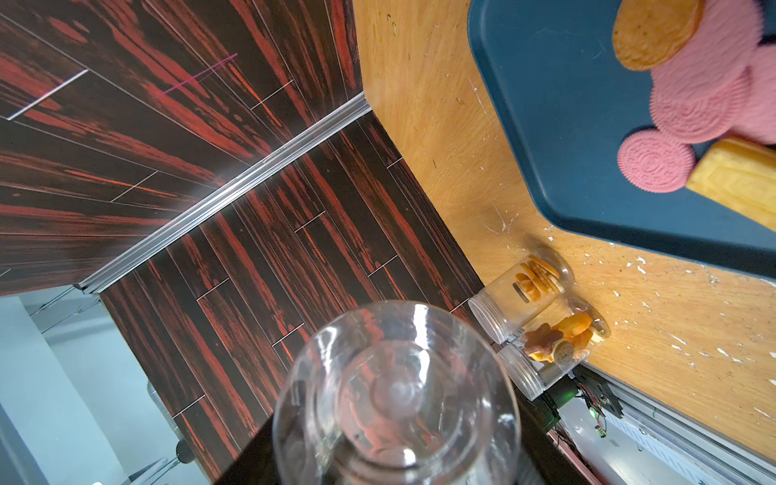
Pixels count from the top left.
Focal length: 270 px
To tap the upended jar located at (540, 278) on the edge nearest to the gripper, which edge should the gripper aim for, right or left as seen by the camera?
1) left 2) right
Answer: 1
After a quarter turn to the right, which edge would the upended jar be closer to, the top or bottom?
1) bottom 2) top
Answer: 1
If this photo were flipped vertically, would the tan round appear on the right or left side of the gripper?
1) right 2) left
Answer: 1
